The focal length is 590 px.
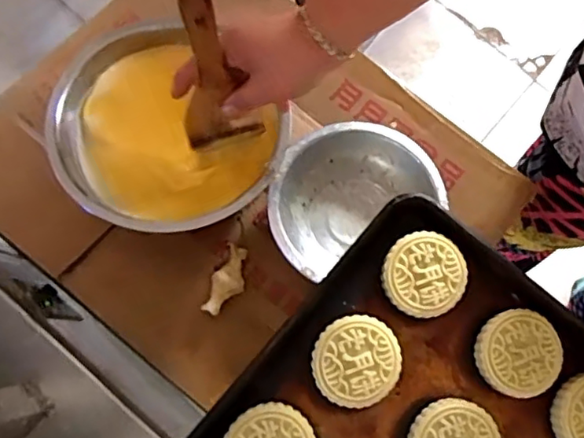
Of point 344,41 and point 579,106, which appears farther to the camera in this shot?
point 579,106

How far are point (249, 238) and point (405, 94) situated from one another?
0.248 meters

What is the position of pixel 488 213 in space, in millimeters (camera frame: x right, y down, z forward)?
(234, -6, 671)

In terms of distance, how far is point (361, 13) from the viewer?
45.3 cm

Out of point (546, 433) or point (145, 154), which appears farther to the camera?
point (145, 154)

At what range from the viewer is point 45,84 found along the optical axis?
71.0 cm

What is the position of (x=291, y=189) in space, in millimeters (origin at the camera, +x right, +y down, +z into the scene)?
(3, -32, 651)

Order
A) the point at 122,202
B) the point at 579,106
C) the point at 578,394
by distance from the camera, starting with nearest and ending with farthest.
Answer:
1. the point at 578,394
2. the point at 579,106
3. the point at 122,202

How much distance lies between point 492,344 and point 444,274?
0.230 ft

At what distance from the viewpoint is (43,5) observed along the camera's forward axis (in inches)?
54.48

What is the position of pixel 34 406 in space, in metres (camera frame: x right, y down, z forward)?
(-0.198, 0.146, 0.511)

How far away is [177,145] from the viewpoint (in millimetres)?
646

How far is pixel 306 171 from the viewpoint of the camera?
65.4cm

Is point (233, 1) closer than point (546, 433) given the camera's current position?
No

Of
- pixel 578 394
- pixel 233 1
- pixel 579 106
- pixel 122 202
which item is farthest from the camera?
pixel 233 1

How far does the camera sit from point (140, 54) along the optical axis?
0.659m

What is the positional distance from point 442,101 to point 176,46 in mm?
828

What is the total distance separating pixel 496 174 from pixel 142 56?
41.4cm

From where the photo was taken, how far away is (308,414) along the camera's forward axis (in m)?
0.493

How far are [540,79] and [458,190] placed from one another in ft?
2.684

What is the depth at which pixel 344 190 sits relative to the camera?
679 millimetres

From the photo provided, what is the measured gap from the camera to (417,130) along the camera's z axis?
68.1 cm

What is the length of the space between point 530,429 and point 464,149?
12.54 inches
